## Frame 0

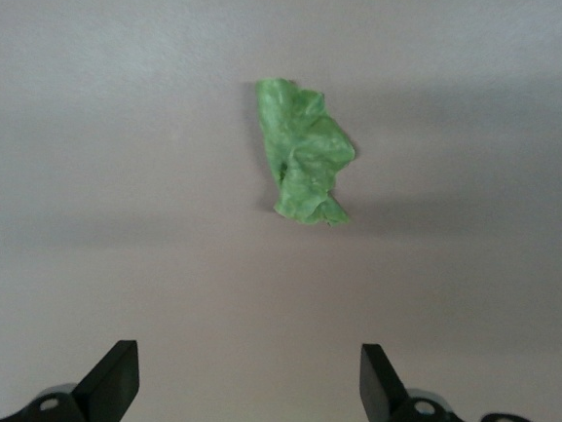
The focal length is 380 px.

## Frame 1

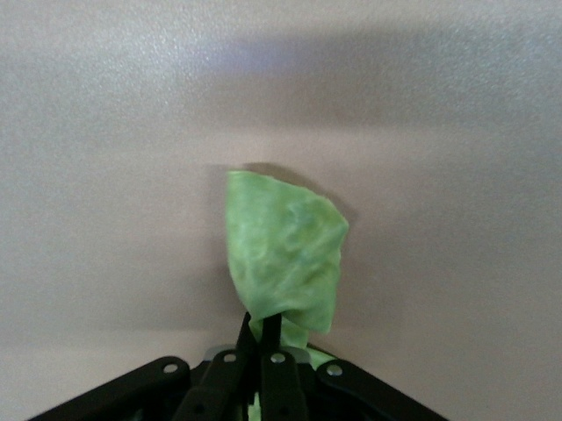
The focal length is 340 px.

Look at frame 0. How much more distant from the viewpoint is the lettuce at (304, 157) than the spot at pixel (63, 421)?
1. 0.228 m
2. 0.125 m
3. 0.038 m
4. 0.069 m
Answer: 1
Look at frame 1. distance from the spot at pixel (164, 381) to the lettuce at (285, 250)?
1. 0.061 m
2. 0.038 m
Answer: 1
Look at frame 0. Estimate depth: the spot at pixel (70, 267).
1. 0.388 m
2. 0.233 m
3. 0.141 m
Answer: 1
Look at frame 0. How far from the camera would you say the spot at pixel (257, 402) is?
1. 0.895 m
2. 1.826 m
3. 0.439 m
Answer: 3
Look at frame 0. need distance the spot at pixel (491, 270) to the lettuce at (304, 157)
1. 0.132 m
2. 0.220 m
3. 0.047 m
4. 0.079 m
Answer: 2
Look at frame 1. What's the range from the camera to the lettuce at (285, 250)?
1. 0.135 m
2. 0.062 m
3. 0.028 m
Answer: 1
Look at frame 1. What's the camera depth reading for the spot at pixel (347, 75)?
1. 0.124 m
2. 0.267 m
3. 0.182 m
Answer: 1
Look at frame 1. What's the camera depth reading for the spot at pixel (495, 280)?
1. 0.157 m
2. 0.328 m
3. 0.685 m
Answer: 1
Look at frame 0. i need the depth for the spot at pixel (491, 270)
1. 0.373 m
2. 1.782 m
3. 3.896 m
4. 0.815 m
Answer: 1
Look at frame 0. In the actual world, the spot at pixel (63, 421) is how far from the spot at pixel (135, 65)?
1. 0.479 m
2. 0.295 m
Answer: 2
